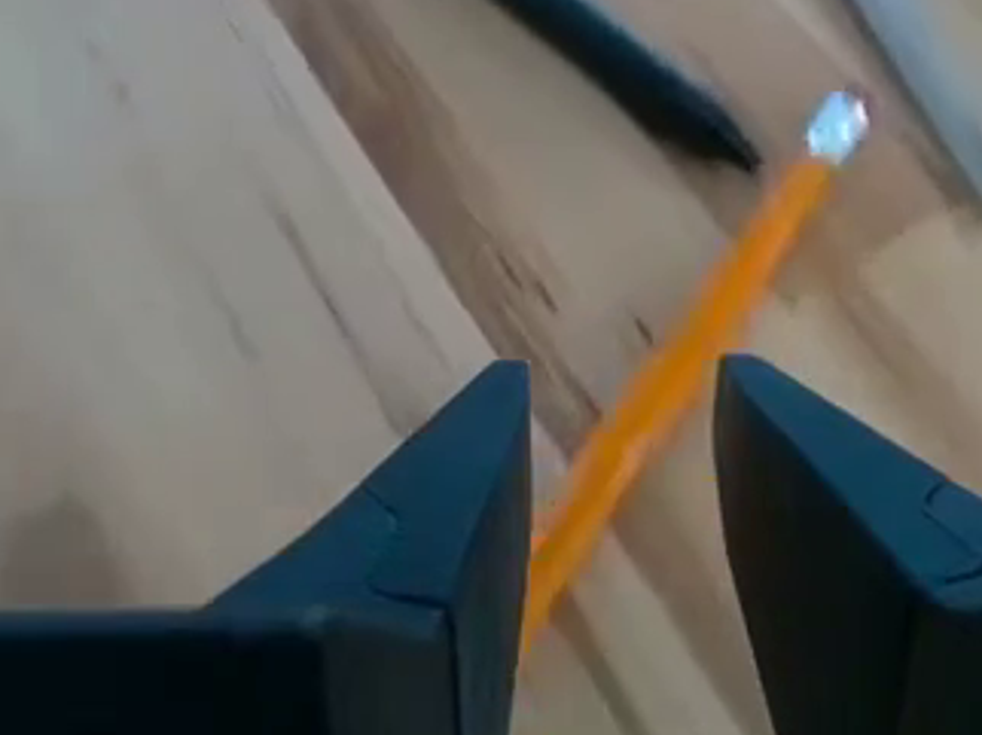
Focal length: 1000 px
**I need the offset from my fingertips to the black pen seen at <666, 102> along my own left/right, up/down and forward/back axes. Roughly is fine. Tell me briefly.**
1 cm to the right, 2 cm up and 7 cm forward from the fingertips.

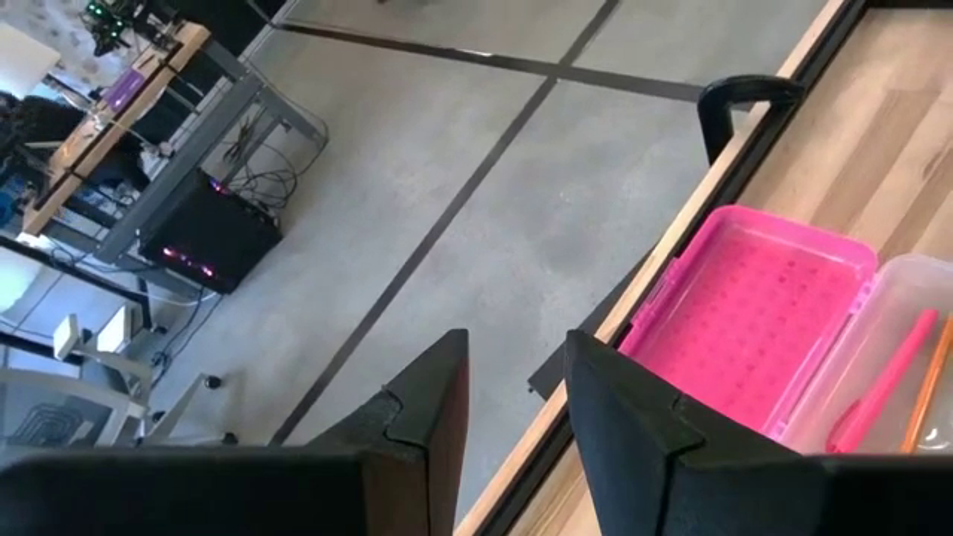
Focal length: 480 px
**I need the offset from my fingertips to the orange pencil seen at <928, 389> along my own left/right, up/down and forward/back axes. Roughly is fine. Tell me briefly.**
30 cm to the right, 14 cm down and 19 cm forward from the fingertips.

